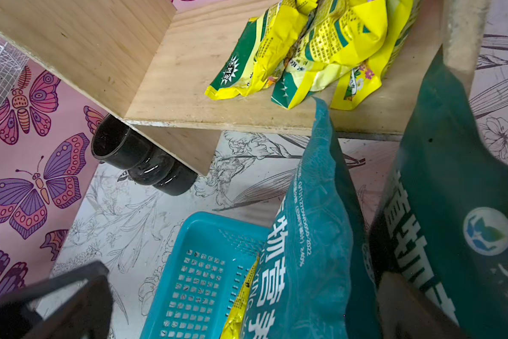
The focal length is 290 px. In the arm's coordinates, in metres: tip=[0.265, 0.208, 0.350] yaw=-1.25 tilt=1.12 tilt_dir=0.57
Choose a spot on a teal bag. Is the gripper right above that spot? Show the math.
Teal bag: pixel (312, 337)
Where the gripper would land: (310, 309)
Offset right in the image ≈ 0.002 m
Offset up in the image ≈ -0.011 m
Image right, in the arm's axes = (cos(yaw), sin(yaw)) = (cos(-1.25), sin(-1.25)) = (0.315, -0.949)
Image up, in the arm's axes = (-sin(yaw), cos(yaw)) = (0.949, 0.315)
Move = offset right × image right + offset up × image up = 0.002 × (0.315, -0.949) + (-0.011) × (0.949, 0.315) = (-0.010, -0.005) m
Goal = tip + move = (0.265, 0.208) + (-0.010, -0.005) = (0.255, 0.203) m
Length of the move = √((-0.010)² + (-0.005)²) = 0.011 m
Lined up (within 0.02 m)? 0.011 < 0.02, so yes
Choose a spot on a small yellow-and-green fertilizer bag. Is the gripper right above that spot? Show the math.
Small yellow-and-green fertilizer bag: pixel (346, 32)
Where the gripper would land: (310, 309)
Offset right in the image ≈ 0.048 m
Offset up in the image ≈ 0.136 m
Image right, in the arm's axes = (cos(yaw), sin(yaw)) = (cos(-1.25), sin(-1.25)) = (0.315, -0.949)
Image up, in the arm's axes = (-sin(yaw), cos(yaw)) = (0.949, 0.315)
Move = offset right × image right + offset up × image up = 0.048 × (0.315, -0.949) + 0.136 × (0.949, 0.315) = (0.144, -0.003) m
Goal = tip + move = (0.265, 0.208) + (0.144, -0.003) = (0.409, 0.205) m
Length of the move = √(0.144² + (-0.003)²) = 0.144 m
Lined up (within 0.02 m)? 0.144 ≥ 0.02, so no
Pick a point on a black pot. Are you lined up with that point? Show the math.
Black pot: pixel (121, 148)
Where the gripper would land: (310, 309)
Offset right in the image ≈ -0.302 m
Offset up in the image ≈ 0.212 m
Image right, in the arm's axes = (cos(yaw), sin(yaw)) = (cos(-1.25), sin(-1.25)) = (0.315, -0.949)
Image up, in the arm's axes = (-sin(yaw), cos(yaw)) = (0.949, 0.315)
Move = offset right × image right + offset up × image up = -0.302 × (0.315, -0.949) + 0.212 × (0.949, 0.315) = (0.106, 0.353) m
Goal = tip + move = (0.265, 0.208) + (0.106, 0.353) = (0.371, 0.561) m
Length of the move = √(0.106² + 0.353²) = 0.369 m
Lined up (within 0.02 m)? 0.369 ≥ 0.02, so no
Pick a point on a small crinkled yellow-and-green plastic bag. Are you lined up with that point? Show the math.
Small crinkled yellow-and-green plastic bag: pixel (255, 64)
Where the gripper would land: (310, 309)
Offset right in the image ≈ -0.029 m
Offset up in the image ≈ 0.174 m
Image right, in the arm's axes = (cos(yaw), sin(yaw)) = (cos(-1.25), sin(-1.25)) = (0.315, -0.949)
Image up, in the arm's axes = (-sin(yaw), cos(yaw)) = (0.949, 0.315)
Move = offset right × image right + offset up × image up = -0.029 × (0.315, -0.949) + 0.174 × (0.949, 0.315) = (0.156, 0.082) m
Goal = tip + move = (0.265, 0.208) + (0.156, 0.082) = (0.421, 0.290) m
Length of the move = √(0.156² + 0.082²) = 0.176 m
Lined up (within 0.02 m)? 0.176 ≥ 0.02, so no
